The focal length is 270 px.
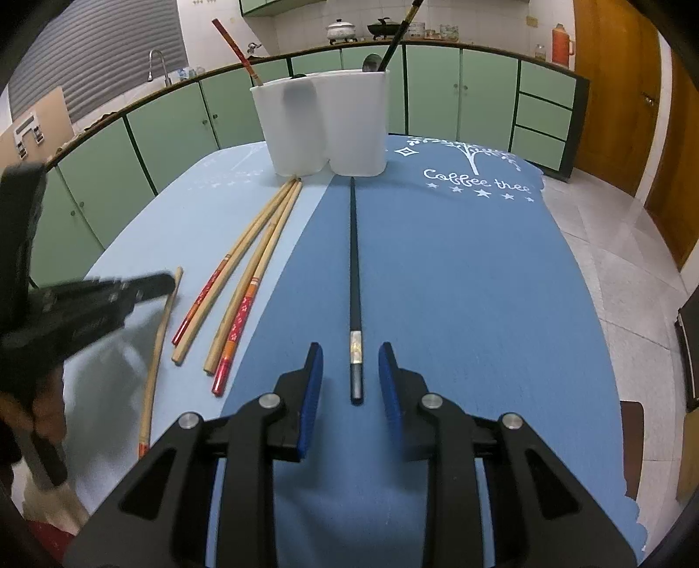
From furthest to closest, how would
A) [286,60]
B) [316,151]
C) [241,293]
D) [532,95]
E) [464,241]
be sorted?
[286,60] > [532,95] > [316,151] > [464,241] > [241,293]

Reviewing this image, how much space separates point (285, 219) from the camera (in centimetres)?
24.0

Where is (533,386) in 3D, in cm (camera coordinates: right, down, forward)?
(10.4, 5.7, 12.0)

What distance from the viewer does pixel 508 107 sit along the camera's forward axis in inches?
46.10

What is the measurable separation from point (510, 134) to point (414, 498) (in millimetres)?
1893

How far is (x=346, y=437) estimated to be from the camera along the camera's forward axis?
117 mm

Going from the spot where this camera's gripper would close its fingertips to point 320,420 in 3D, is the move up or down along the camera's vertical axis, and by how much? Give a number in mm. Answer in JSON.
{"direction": "down", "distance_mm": 32}

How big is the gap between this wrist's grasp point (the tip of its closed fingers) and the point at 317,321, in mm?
44

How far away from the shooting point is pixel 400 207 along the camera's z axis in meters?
0.240

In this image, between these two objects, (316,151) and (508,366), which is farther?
(316,151)

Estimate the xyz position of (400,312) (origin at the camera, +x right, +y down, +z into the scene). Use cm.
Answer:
(3.1, 1.6, 16.4)

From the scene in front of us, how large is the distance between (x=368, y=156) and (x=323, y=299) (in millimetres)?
182

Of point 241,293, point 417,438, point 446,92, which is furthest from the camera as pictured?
point 446,92

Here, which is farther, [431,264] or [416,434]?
[431,264]

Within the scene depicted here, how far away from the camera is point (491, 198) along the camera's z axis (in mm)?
245

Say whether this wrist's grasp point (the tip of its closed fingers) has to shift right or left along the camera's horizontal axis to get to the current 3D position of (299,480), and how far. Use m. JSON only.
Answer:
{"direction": "left", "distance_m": 0.026}

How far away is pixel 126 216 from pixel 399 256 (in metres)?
1.531

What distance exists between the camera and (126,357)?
0.497 ft

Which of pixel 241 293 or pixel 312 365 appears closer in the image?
pixel 312 365

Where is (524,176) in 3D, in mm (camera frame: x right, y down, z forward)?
(232, -146, 280)

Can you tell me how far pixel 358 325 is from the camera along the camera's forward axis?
15.6 cm

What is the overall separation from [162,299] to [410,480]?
0.738ft

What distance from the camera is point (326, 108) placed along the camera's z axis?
0.235m

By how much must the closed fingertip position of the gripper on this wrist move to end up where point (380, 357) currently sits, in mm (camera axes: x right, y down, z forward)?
(13, -3, -8)

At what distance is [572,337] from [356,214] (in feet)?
0.661

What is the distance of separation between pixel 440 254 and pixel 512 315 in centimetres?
7.1

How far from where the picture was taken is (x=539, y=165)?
1.322 m
